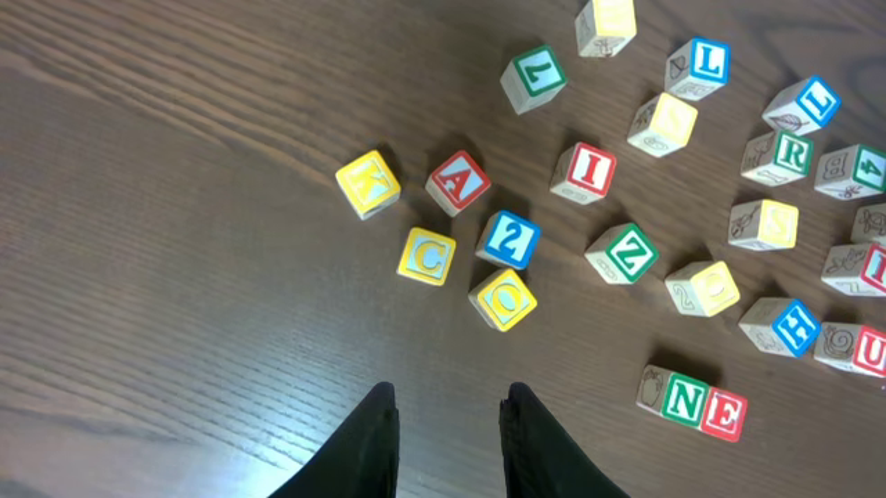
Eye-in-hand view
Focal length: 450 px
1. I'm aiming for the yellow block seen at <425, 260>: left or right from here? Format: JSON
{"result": "left"}
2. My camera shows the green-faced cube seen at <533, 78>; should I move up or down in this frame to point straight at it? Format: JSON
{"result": "up"}
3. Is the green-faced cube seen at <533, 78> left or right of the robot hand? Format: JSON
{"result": "right"}
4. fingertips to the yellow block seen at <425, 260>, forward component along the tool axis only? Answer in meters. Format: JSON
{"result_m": 0.17}
